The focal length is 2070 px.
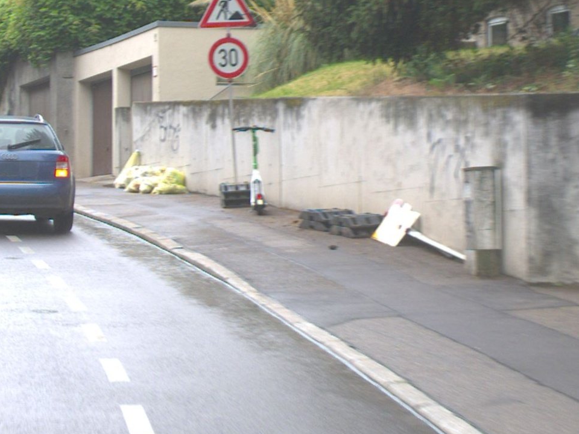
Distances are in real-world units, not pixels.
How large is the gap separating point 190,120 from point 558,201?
19.0 meters

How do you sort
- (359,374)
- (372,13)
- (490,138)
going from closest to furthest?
(359,374)
(490,138)
(372,13)

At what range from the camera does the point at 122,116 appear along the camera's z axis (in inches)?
1805

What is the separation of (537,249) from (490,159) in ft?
5.61

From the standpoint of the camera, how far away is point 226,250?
69.8 feet

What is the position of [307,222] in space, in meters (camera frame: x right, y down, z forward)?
(0.21, 0.06, 25.07)

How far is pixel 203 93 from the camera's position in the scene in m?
40.8

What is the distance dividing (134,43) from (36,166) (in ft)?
64.7

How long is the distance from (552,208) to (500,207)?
0.79 metres

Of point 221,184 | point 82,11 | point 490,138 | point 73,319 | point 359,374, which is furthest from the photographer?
point 82,11

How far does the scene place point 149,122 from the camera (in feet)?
132

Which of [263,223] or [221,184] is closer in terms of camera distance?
[263,223]

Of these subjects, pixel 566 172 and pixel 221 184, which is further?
pixel 221 184

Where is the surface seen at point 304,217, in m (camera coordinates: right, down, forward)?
(0.18, 0.01, 25.79)

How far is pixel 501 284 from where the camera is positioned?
1753 cm

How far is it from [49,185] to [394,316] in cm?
950

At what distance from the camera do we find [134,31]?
47.2 m

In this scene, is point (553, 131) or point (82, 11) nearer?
point (553, 131)

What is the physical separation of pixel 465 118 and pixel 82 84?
2784 centimetres

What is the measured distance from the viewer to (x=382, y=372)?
12.4m

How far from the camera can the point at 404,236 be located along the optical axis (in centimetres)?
2156

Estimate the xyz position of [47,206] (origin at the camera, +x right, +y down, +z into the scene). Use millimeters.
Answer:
(-2862, -124, 24403)

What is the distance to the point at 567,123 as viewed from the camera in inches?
682
